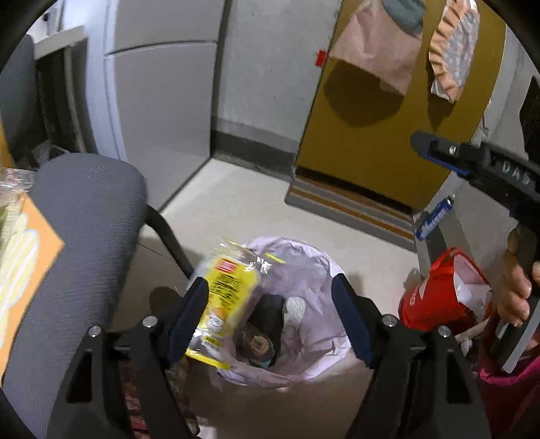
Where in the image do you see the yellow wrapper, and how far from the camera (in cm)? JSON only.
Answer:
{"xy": [224, 297], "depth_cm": 30.8}

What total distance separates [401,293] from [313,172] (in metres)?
0.72

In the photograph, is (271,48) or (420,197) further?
(420,197)

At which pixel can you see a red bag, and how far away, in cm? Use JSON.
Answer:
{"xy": [435, 300], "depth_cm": 46.4}

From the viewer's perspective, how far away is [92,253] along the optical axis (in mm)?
125

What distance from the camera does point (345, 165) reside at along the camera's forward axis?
88.4 centimetres

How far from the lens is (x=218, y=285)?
315 millimetres

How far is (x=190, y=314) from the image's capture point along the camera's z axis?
0.286 feet

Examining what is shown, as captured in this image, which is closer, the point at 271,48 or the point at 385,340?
the point at 385,340

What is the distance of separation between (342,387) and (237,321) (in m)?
0.45

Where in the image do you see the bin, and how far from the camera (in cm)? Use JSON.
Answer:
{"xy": [303, 344], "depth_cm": 41.9}

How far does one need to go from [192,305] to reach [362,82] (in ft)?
2.81

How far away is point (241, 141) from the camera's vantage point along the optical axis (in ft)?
3.25

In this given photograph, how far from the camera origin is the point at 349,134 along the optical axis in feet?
2.51

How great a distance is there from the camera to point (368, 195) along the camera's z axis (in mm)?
1042

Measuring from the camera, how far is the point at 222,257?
1.170ft

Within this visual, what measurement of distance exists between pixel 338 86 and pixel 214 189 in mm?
677

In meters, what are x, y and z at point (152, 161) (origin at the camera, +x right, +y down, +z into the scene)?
(-0.393, -0.220, 0.592)

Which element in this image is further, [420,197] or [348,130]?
[420,197]

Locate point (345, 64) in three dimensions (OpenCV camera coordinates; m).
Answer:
(0.278, -0.600, 0.550)
